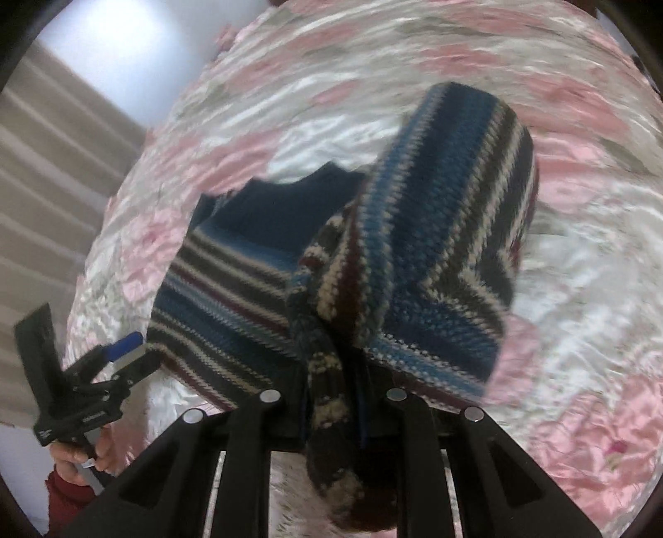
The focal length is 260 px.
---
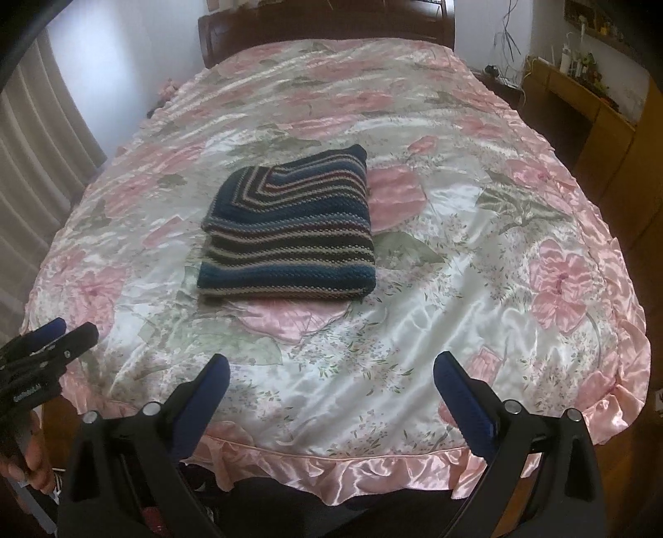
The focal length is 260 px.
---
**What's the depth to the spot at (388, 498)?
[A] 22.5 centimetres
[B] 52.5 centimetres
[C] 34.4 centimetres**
A

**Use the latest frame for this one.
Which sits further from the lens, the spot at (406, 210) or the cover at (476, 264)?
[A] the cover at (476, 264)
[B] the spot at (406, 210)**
B

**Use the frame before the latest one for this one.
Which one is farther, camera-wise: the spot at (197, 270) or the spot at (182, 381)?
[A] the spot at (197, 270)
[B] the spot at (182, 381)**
A

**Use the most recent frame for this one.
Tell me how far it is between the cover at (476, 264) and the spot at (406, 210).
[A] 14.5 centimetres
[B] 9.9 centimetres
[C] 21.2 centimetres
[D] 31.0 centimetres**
A

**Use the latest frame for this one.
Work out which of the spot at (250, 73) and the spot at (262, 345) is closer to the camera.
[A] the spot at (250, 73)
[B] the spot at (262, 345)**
B

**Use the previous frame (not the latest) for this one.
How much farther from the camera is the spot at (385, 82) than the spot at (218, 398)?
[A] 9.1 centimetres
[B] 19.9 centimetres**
A

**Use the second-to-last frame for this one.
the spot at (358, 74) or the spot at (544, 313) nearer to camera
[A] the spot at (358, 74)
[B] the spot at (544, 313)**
B

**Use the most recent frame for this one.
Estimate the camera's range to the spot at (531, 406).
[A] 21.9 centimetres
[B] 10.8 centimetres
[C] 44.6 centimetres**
A

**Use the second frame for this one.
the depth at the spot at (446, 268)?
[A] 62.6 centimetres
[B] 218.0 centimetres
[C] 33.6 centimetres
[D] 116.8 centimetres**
C

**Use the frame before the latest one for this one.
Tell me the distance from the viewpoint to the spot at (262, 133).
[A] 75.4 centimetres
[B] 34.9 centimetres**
B

